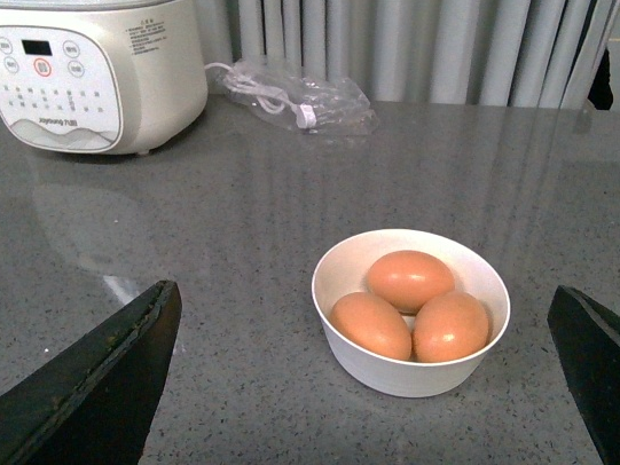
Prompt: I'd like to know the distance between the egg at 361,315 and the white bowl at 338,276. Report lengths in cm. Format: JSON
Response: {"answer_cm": 4.8}

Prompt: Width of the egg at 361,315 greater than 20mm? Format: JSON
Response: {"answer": true}

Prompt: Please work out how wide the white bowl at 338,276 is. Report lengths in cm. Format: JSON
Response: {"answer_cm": 11.5}

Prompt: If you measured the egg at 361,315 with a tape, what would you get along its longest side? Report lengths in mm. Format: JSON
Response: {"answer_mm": 51}

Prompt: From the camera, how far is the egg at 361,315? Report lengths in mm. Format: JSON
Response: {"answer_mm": 265}

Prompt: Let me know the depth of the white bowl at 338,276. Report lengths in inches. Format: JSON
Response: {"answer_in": 12.2}

